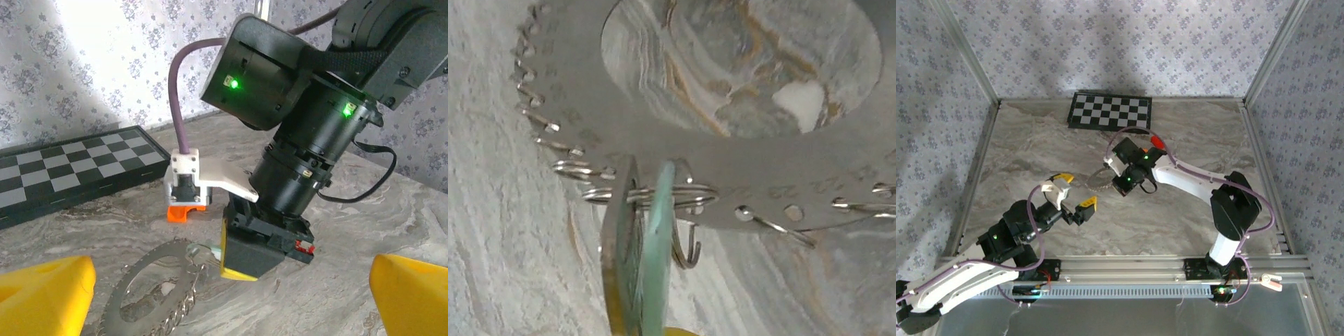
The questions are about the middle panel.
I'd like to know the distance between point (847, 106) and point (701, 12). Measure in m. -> 0.071 metres or so.
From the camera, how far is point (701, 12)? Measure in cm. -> That's 18.3 centimetres.
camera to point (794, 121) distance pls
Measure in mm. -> Somewhere near 177 millimetres.
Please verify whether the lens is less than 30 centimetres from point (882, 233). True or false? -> True.
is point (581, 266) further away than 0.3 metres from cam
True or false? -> False.
